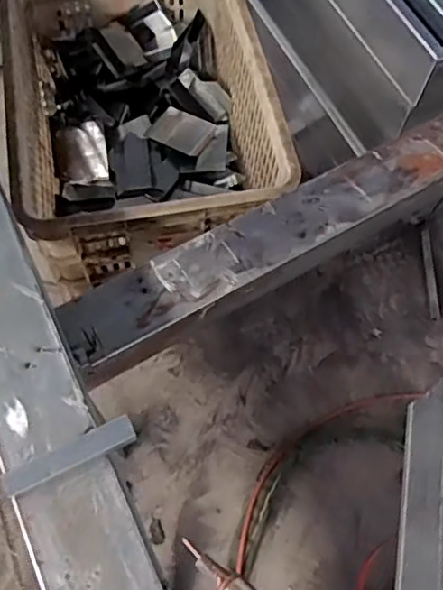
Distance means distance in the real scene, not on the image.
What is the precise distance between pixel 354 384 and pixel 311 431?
0.462ft

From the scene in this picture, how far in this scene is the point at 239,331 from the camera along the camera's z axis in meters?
1.280

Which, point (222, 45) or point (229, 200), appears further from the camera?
point (222, 45)

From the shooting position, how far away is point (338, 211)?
2.250 ft

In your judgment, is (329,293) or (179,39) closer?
(179,39)

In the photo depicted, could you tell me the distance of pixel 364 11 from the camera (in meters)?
0.895

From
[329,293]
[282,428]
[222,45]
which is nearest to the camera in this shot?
[222,45]

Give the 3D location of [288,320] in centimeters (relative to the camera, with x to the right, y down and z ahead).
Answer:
(15.3, 5.8, 130.7)

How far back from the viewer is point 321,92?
1137mm

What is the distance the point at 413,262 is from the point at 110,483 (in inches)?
43.80

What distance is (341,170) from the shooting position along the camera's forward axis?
705 mm

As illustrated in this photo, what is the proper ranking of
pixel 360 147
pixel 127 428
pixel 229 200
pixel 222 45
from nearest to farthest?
pixel 127 428, pixel 229 200, pixel 222 45, pixel 360 147

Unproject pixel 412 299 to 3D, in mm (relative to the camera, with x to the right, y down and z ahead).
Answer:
(455, 12, 1355)

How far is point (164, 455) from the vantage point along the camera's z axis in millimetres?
1198

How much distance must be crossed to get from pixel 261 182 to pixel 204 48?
351 millimetres

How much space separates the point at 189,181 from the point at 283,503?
2.188 feet

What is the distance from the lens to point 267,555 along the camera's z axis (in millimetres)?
1114

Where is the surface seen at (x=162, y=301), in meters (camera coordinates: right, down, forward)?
(-0.064, 0.007, 0.630)

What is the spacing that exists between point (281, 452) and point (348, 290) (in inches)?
16.14

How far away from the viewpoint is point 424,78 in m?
0.836

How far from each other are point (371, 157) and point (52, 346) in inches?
18.17

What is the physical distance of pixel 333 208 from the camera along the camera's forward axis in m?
0.688

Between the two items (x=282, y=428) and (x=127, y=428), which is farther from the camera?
(x=282, y=428)
